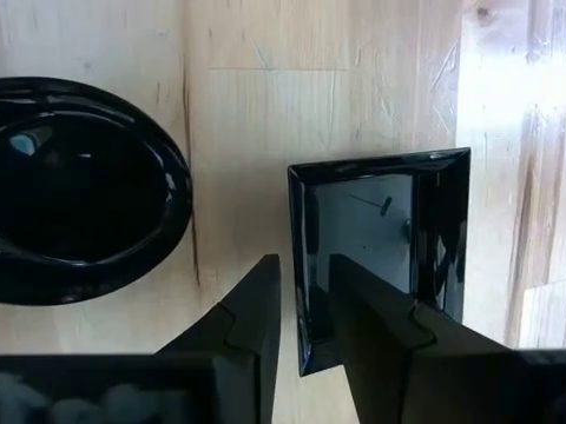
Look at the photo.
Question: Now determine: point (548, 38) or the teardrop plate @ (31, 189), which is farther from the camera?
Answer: point (548, 38)

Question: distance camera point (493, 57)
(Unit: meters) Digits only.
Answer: 0.138

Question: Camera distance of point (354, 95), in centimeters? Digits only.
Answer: 12.0

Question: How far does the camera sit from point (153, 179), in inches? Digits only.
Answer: 3.7

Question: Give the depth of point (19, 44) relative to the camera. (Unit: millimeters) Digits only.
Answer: 86

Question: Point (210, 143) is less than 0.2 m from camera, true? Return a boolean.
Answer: True

